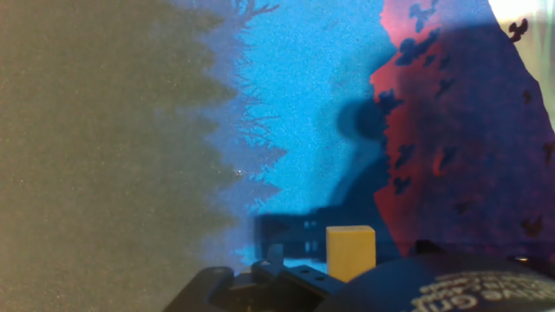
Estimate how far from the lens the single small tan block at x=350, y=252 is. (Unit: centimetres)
21.4 centimetres
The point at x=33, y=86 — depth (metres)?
0.249 metres
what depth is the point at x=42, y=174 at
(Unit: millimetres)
251 millimetres
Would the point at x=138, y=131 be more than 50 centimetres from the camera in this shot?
No
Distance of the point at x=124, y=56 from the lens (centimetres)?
25.0 centimetres
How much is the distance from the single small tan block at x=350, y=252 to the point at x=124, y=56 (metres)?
0.184 metres
